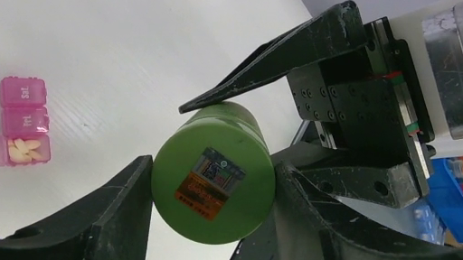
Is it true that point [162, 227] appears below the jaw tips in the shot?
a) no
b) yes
b
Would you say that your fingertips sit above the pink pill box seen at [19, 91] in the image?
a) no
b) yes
a
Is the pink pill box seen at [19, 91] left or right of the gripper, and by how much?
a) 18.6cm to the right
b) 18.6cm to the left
b
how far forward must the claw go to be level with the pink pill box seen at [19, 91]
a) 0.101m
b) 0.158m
b
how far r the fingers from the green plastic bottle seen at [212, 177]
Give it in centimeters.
1.4cm
